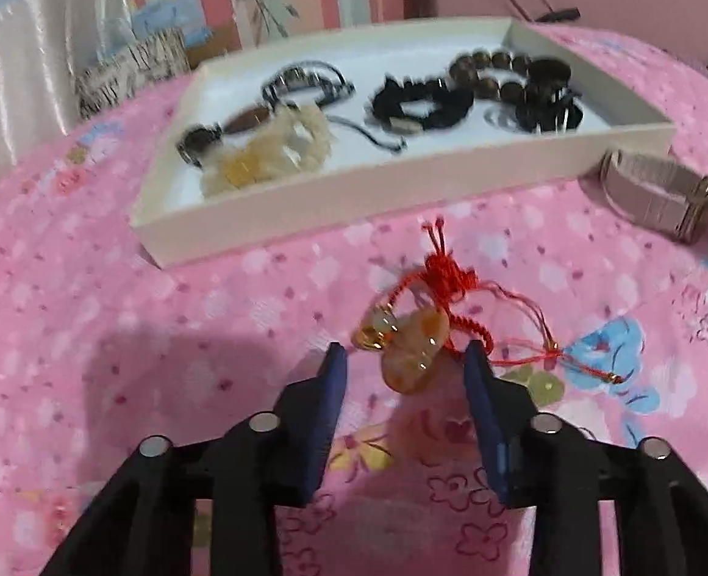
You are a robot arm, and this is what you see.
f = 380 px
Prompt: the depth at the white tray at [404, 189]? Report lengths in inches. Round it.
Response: That's 7 in.

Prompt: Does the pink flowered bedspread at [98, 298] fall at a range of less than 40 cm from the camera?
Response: yep

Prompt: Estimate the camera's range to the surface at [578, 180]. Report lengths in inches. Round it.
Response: The camera is 7 in from the surface at [578, 180].

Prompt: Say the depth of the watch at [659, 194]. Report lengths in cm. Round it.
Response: Depth: 14 cm.

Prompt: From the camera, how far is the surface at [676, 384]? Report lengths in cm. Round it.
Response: I'd estimate 11 cm.

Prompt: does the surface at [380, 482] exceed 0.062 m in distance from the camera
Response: yep

